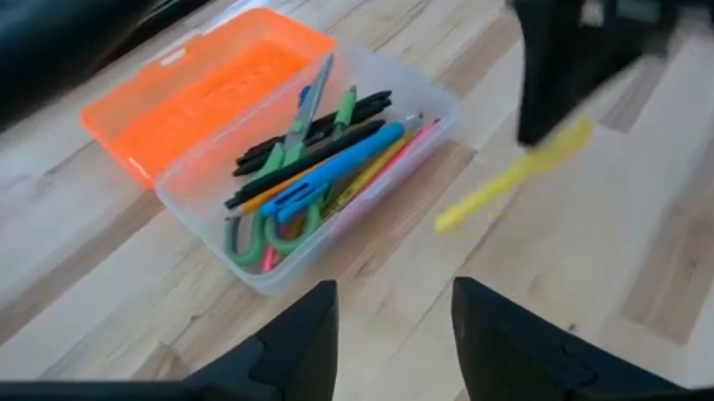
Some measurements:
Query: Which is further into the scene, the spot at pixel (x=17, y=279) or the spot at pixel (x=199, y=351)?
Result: The spot at pixel (x=17, y=279)
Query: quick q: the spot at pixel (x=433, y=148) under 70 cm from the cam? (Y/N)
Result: Y
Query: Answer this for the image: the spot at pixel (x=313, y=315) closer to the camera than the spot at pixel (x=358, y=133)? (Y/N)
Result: Y
